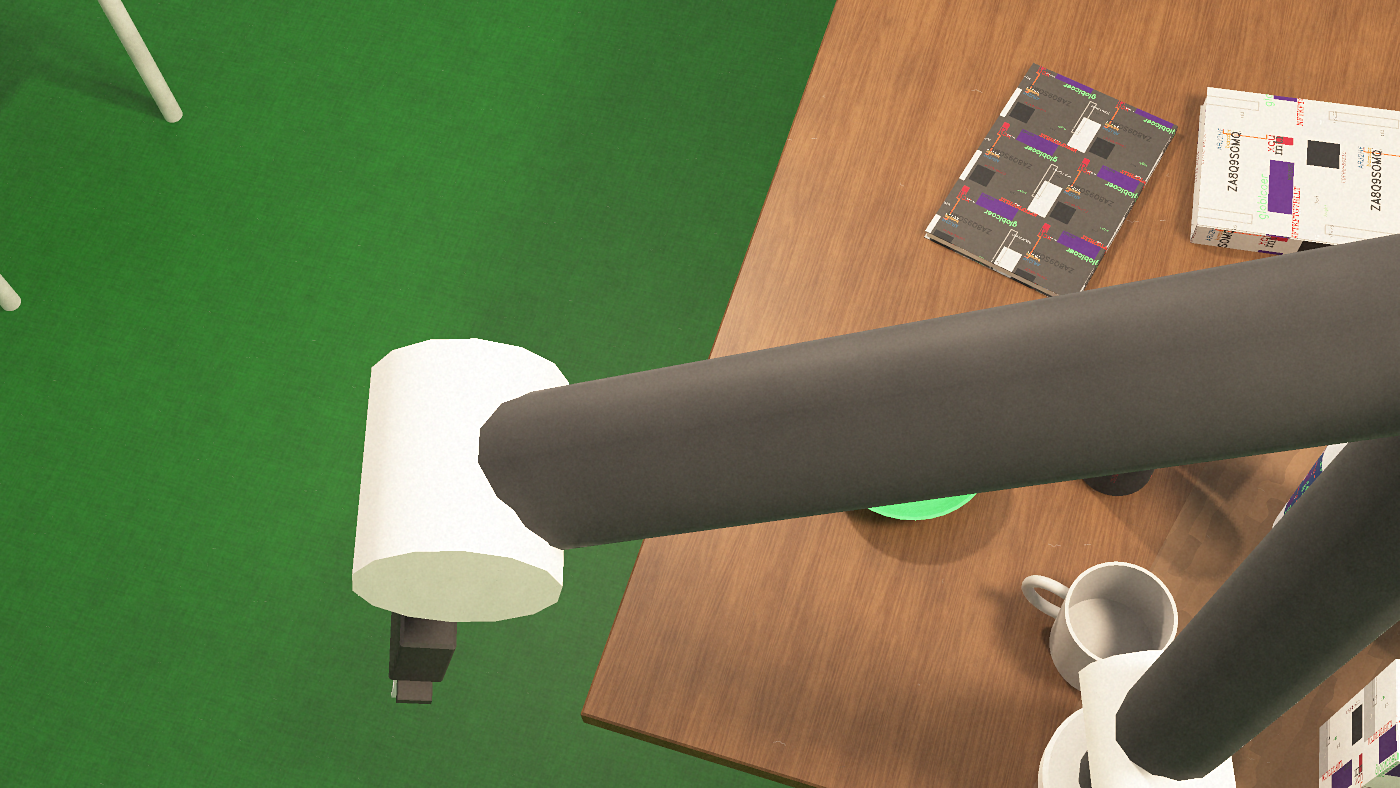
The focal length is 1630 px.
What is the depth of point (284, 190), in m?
2.438
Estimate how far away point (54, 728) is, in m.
2.081
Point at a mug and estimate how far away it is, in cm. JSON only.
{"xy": [1105, 615], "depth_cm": 138.0}
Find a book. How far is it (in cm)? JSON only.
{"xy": [1051, 183], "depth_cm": 156.8}
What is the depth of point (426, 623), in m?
0.889
